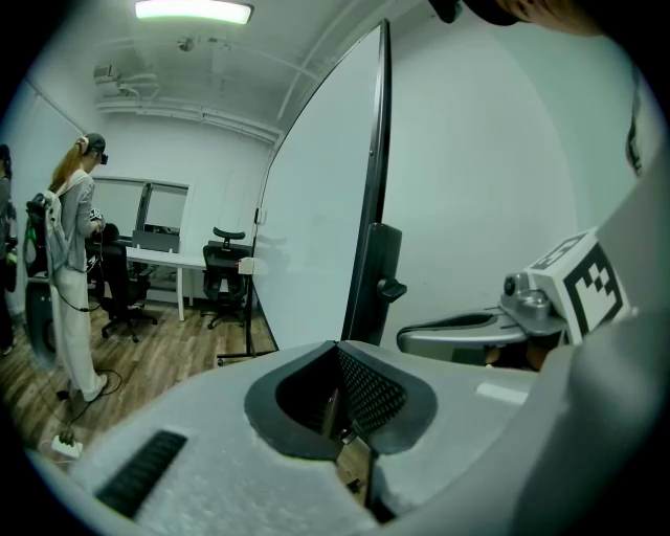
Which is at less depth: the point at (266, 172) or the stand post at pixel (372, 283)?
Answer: The stand post at pixel (372, 283)
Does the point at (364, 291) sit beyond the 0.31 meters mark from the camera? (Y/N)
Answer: N
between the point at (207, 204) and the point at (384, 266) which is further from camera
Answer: The point at (207, 204)
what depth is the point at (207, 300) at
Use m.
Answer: 2.01 meters
